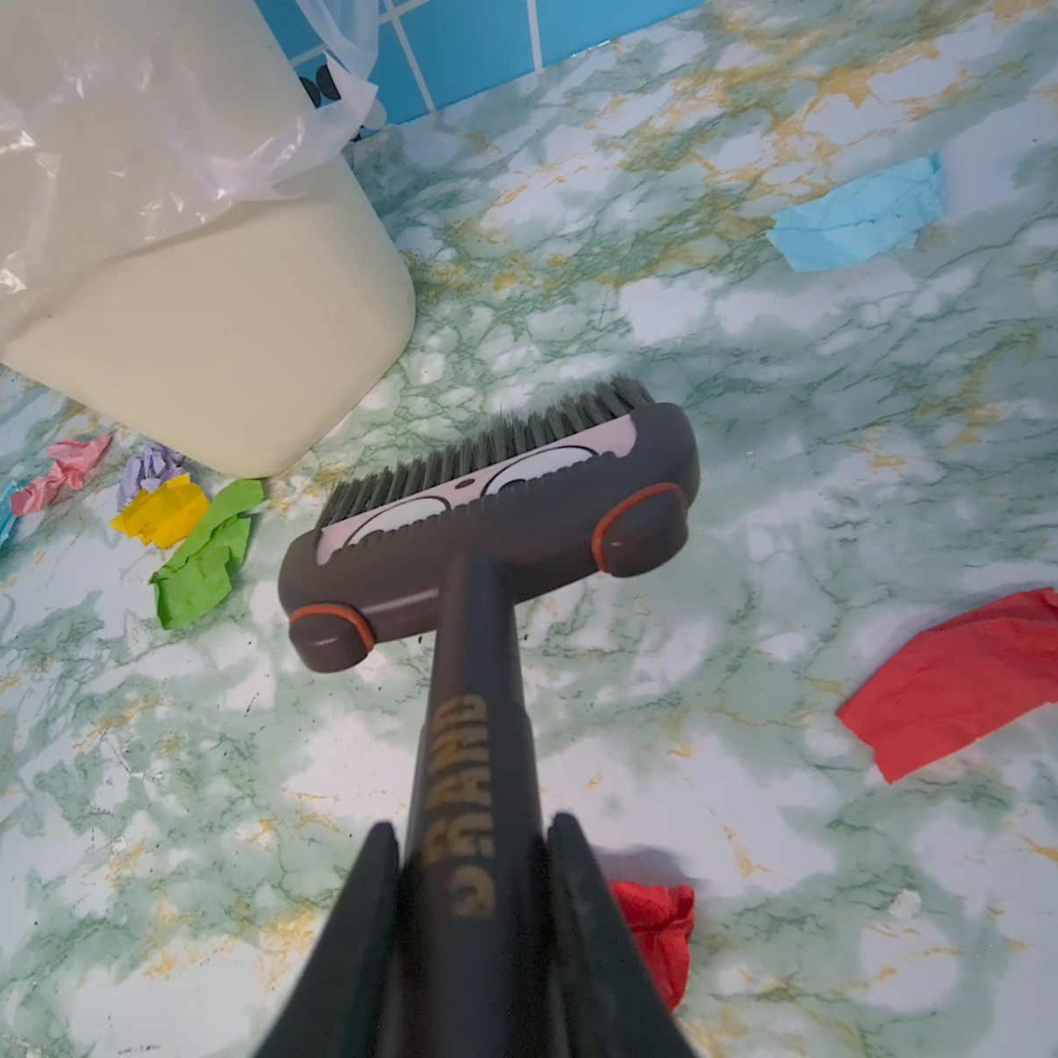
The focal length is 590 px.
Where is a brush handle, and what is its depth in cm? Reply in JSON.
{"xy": [470, 1004], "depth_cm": 6.3}
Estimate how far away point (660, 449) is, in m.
0.173
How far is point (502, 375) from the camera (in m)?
0.352
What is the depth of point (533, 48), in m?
0.422
